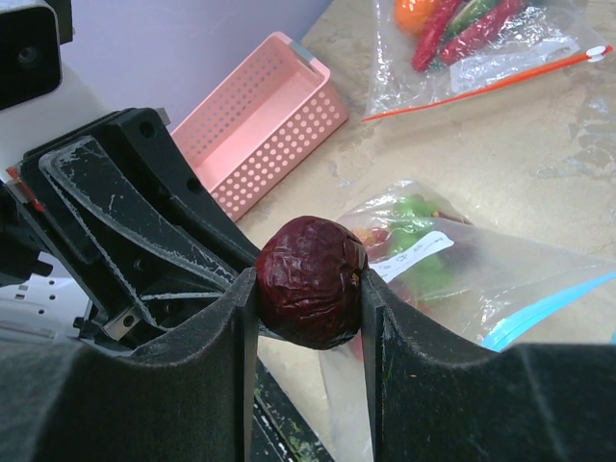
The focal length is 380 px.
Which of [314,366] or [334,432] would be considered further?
[314,366]

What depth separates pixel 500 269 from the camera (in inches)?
14.83

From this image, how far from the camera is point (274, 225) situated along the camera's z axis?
0.565m

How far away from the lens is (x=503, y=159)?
0.423m

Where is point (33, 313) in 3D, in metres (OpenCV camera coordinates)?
(-0.306, 0.084, 0.406)

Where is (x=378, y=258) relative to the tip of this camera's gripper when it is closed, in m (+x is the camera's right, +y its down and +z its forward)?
(0.058, 0.004, 0.185)

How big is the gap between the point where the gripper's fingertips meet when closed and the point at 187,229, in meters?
0.065

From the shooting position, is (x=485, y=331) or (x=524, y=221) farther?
(x=524, y=221)

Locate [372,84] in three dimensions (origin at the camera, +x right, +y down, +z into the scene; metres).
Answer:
(0.080, -0.211, 0.524)

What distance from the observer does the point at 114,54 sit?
23.76 inches

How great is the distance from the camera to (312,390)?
0.428 meters

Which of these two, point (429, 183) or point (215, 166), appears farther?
point (215, 166)

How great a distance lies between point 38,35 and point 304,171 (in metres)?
0.448

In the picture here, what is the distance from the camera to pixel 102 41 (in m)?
0.586

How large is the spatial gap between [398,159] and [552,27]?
22.9cm

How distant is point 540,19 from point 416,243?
34.9cm

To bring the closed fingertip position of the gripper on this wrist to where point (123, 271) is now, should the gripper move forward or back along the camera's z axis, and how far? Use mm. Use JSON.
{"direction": "forward", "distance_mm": 25}

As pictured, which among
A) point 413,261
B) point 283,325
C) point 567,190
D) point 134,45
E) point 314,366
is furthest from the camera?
point 134,45

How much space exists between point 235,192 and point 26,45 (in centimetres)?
42.5

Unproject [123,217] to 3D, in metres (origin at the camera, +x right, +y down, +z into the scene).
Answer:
(-0.079, -0.008, 0.156)

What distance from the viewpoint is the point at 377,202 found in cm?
39.3

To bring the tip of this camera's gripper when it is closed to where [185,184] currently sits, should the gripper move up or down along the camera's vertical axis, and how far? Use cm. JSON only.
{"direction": "up", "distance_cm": 4.0}

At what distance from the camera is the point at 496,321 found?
356 mm

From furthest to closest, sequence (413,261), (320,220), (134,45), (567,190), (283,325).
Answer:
1. (134,45)
2. (567,190)
3. (413,261)
4. (320,220)
5. (283,325)

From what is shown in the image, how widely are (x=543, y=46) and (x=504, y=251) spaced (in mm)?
247

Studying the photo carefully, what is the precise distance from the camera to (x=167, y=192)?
17.0cm

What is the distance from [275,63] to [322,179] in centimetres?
26.1
